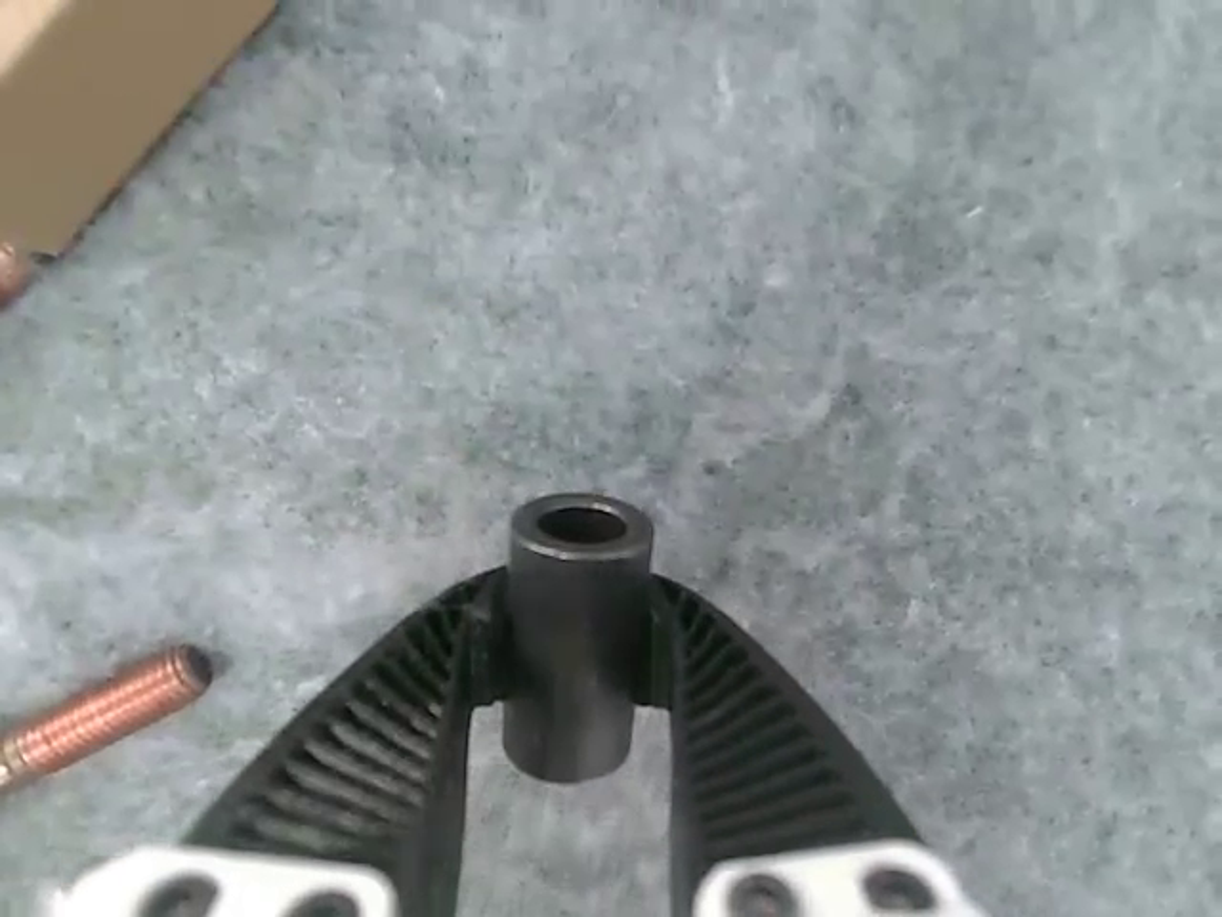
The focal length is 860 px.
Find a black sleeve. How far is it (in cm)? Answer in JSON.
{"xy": [577, 660], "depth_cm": 11.4}
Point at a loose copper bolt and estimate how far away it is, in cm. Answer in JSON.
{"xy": [98, 709], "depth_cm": 13.6}
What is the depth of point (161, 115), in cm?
13.5
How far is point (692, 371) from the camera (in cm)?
14.8
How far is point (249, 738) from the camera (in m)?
0.145
